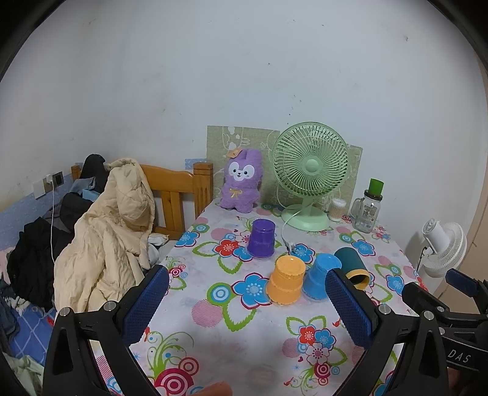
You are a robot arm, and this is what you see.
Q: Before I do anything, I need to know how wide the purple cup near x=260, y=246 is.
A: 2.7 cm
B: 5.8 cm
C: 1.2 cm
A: B
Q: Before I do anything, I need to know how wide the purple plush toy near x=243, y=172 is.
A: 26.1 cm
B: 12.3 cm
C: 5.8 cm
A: B
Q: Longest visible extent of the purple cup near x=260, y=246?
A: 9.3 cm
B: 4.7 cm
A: A
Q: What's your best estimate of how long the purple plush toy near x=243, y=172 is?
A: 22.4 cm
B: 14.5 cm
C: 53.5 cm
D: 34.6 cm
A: A
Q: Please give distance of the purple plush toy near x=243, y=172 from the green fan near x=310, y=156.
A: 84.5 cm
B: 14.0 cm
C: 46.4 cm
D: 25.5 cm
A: D
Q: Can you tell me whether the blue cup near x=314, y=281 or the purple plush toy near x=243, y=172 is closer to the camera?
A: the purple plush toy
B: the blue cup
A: B
